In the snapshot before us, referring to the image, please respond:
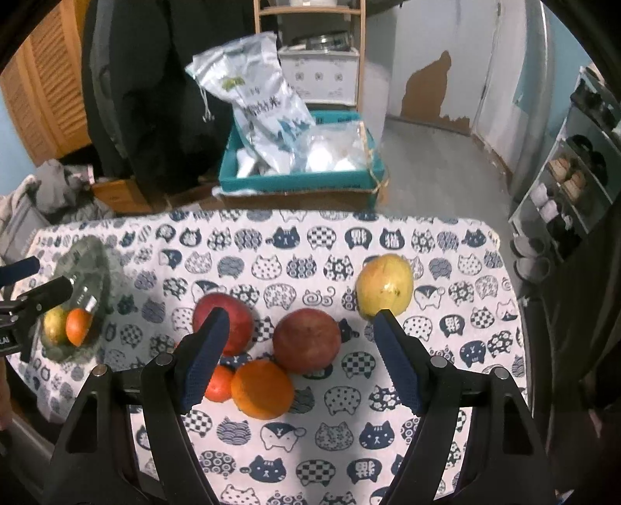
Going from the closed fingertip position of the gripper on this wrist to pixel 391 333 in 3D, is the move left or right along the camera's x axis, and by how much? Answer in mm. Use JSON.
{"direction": "right", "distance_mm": 37}

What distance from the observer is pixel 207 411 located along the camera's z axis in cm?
22.2

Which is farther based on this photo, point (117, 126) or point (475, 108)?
point (475, 108)

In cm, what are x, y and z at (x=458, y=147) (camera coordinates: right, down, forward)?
(101.5, -67.0, 118.9)

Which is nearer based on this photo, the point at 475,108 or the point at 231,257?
the point at 231,257

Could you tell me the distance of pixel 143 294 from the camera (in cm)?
28.8

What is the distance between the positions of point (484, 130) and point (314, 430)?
1.87 meters

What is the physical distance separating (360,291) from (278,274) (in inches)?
4.54

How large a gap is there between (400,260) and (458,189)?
101.7cm

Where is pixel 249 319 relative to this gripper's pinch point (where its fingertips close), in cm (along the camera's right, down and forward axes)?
(-5.6, 3.8, 12.1)

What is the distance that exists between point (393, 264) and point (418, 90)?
4.884 feet

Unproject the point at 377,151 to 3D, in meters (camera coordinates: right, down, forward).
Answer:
(0.167, -0.216, 0.471)

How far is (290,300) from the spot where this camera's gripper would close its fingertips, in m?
0.18

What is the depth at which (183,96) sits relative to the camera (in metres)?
0.47

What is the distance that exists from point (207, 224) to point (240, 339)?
0.20m

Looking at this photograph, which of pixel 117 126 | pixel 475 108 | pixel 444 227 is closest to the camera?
pixel 444 227

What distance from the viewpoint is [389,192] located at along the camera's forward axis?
955 mm

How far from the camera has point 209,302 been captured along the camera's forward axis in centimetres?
23.7

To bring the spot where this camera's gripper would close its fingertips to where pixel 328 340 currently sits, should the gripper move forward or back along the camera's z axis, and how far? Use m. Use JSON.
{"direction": "forward", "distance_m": 0.095}

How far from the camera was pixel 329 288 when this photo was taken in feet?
1.03

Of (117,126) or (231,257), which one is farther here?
(117,126)

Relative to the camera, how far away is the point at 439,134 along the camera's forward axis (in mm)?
1271

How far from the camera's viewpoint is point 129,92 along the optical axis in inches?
13.67

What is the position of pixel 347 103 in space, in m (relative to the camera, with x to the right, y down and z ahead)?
(0.137, -0.431, 0.597)

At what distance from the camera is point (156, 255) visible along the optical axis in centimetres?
32.1

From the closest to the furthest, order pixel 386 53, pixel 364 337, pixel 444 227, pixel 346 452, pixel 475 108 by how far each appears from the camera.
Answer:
pixel 346 452 < pixel 364 337 < pixel 444 227 < pixel 386 53 < pixel 475 108

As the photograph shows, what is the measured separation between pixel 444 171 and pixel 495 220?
0.37 metres
